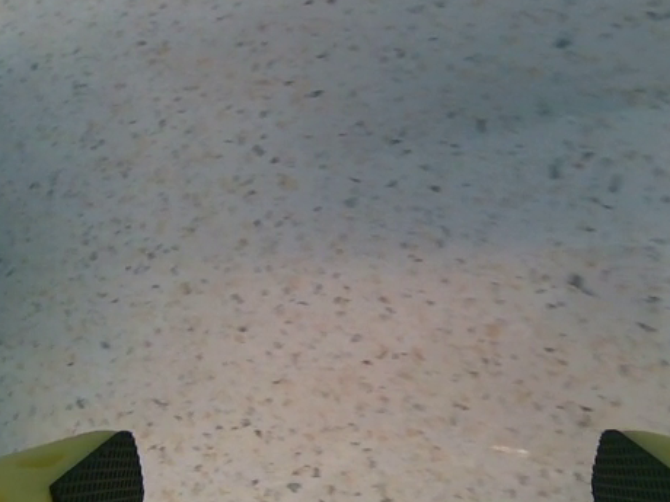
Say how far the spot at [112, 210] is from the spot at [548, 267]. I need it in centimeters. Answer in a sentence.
The 3D distance between the spot at [112, 210] and the spot at [548, 267] comes to 16.2 centimeters.
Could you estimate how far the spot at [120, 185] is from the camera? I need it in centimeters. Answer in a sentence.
In camera coordinates, the spot at [120, 185] has a depth of 22.4 centimeters.
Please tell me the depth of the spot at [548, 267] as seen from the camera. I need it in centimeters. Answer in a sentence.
The camera is separated from the spot at [548, 267] by 15.7 centimeters.
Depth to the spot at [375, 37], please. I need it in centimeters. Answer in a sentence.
The z-distance from the camera to the spot at [375, 37] is 18.2 centimeters.
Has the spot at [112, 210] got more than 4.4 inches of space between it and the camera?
Yep
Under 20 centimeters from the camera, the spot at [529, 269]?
Yep
